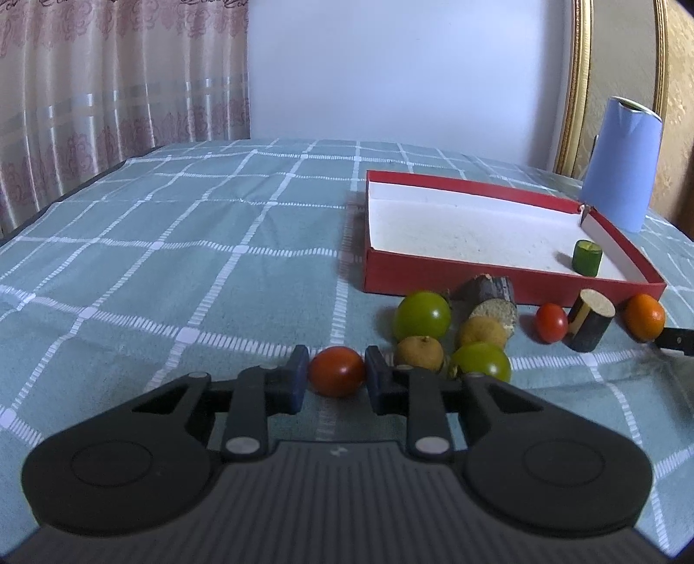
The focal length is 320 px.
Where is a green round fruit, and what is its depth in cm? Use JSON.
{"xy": [423, 314], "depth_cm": 17.1}
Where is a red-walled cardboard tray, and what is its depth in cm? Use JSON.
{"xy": [434, 231], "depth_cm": 30.6}
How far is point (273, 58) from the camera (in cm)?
106.7
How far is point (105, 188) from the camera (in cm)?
41.3
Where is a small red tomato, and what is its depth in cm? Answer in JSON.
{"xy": [550, 318], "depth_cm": 18.2}
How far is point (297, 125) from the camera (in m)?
1.195
